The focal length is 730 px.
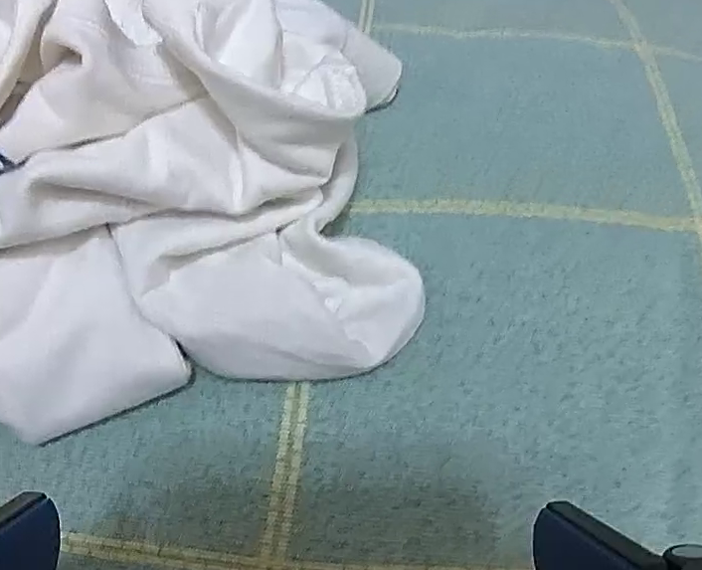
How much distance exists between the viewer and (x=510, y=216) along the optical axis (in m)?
0.289

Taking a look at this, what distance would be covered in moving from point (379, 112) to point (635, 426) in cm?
18.3

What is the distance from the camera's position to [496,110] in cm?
33.8

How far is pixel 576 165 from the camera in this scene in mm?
313

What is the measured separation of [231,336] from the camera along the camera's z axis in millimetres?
222

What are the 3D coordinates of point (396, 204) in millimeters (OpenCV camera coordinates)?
(18, -32, 293)

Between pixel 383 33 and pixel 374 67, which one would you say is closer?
pixel 374 67

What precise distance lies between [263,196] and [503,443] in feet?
0.354

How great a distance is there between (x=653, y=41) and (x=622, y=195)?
6.39 inches

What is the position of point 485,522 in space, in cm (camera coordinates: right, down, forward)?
(4.0, 6.9, 20.9)

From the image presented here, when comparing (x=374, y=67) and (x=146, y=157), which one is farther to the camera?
(x=374, y=67)

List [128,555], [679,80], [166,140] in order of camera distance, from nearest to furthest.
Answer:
[128,555]
[166,140]
[679,80]

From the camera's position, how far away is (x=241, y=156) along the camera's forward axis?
9.10 inches

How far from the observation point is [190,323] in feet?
0.730

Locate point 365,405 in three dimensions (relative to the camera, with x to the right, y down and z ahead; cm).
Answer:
(0.5, 3.8, 23.2)

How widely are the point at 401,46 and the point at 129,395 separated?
0.247 metres

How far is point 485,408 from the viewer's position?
0.765ft

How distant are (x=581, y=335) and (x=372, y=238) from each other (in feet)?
0.280

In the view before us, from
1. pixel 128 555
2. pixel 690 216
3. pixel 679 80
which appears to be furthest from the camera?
pixel 679 80

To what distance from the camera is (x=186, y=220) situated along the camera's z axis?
9.15 inches

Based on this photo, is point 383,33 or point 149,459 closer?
point 149,459

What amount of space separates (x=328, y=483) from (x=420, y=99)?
0.654ft

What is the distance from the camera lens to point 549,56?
1.242 feet
